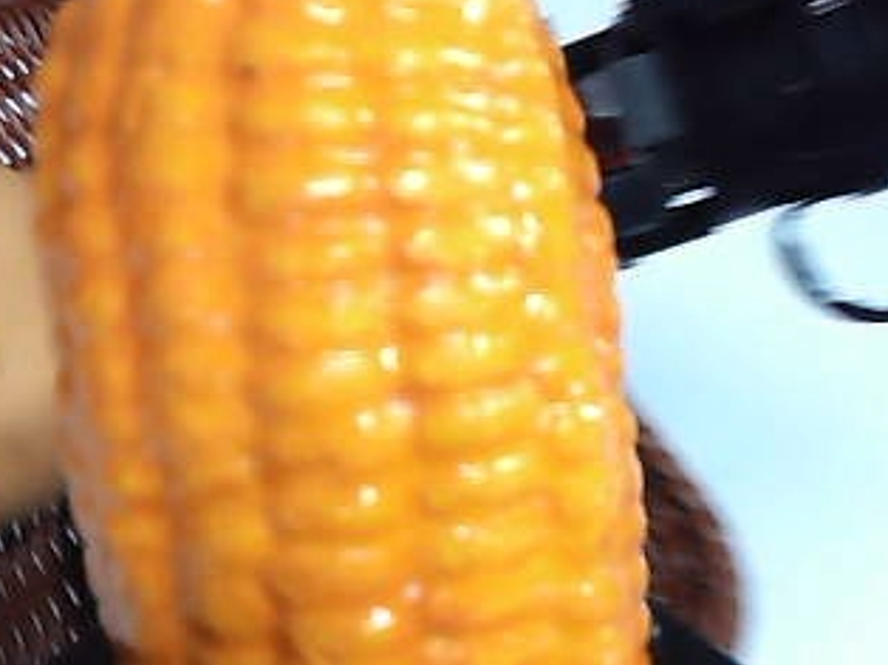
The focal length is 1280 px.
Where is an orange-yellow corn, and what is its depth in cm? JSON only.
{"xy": [337, 457], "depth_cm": 8.8}
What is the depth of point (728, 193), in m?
0.312
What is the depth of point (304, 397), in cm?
8.8
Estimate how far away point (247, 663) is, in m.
0.091
